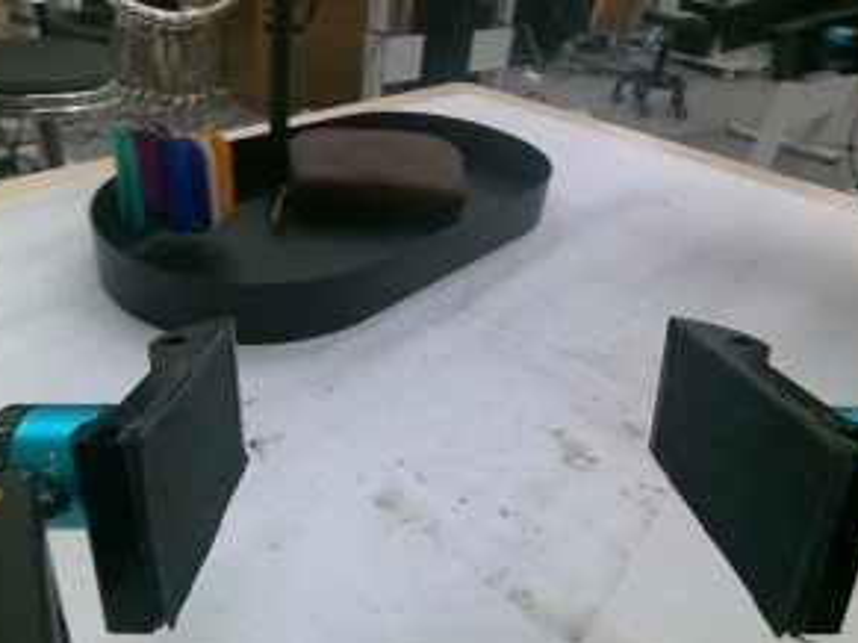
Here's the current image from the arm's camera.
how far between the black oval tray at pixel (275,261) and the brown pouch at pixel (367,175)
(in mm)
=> roughly 80 mm
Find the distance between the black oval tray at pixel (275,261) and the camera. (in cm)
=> roughly 33.3 cm
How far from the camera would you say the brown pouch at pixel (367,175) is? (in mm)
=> roughly 369 mm
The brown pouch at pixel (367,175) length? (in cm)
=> roughly 10.4 cm
